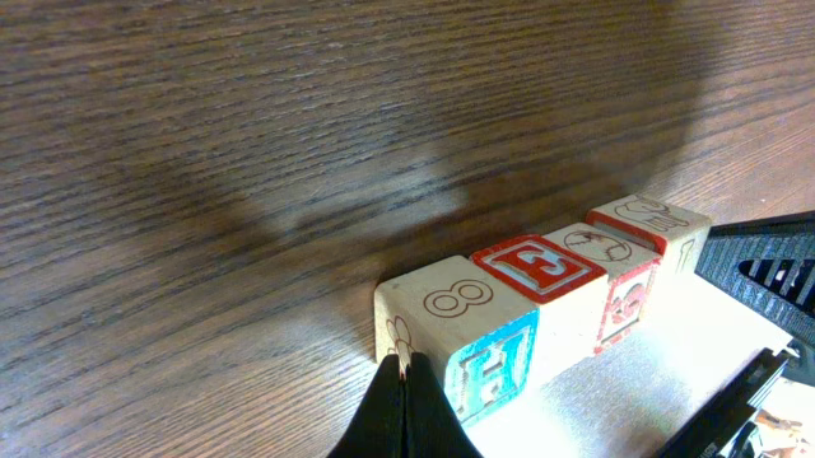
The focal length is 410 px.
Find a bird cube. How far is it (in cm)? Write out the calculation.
Pixel: (451, 316)
Edges: (386, 281), (525, 383)
Size in the image = √((525 − 386)² + (383 − 281)²) = 172 px
True size ≈ 4.6 cm
Distance = focal length × true size / size in the image = 410 × 4.6 / 172 = 11.0 cm
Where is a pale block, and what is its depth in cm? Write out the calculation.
Pixel: (553, 275)
Edges: (524, 235), (581, 358)
Size in the image = √((581 − 524)² + (358 − 235)²) = 136 px
True size ≈ 4.1 cm
Distance = focal length × true size / size in the image = 410 × 4.1 / 136 = 12.4 cm
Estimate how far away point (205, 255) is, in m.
0.085
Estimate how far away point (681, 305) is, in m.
0.256
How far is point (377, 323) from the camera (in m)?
0.116
